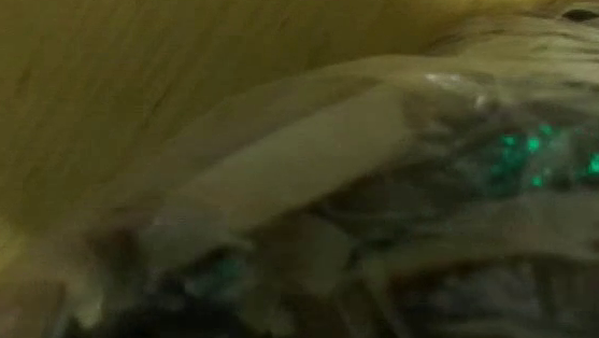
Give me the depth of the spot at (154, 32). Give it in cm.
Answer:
25.2 centimeters
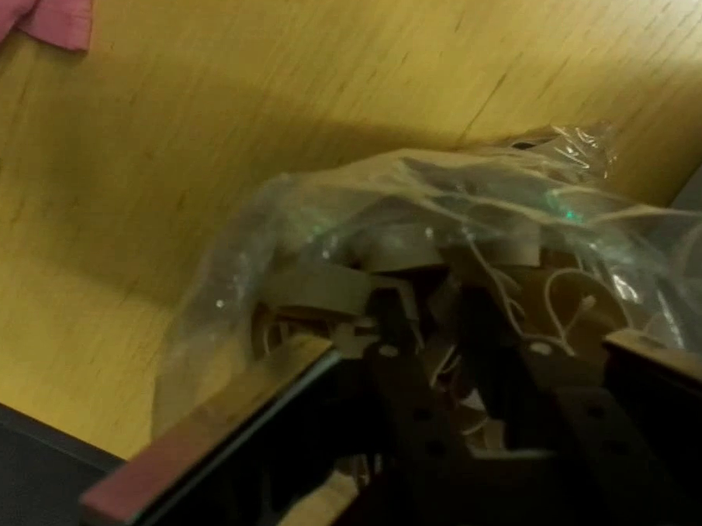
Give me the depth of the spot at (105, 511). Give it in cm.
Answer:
7.8 centimeters
